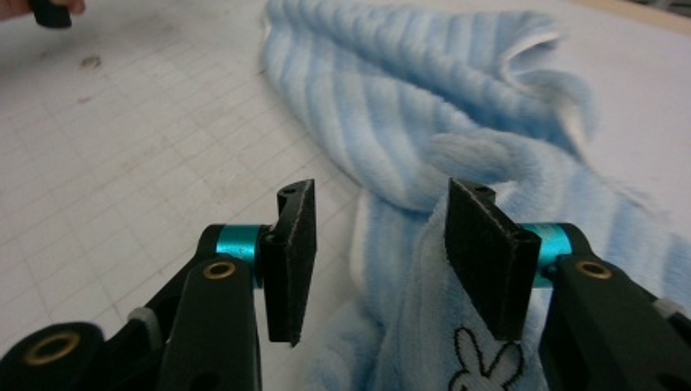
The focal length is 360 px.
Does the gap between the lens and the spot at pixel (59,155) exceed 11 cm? yep
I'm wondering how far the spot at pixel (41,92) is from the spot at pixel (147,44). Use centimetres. The vector from the spot at pixel (147,44) to the spot at pixel (41,92) has a length of 8.9 cm.
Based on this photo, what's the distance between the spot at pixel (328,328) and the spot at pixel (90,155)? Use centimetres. From the spot at pixel (328,328) to the spot at pixel (90,155) it is 19.5 cm.
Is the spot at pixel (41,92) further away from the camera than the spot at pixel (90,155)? yep
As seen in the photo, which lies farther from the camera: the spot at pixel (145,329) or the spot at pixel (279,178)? Between the spot at pixel (145,329) and the spot at pixel (279,178), the greater distance from the camera belongs to the spot at pixel (279,178).
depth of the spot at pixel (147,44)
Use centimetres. The spot at pixel (147,44) lies at roughly 31.0 cm from the camera.
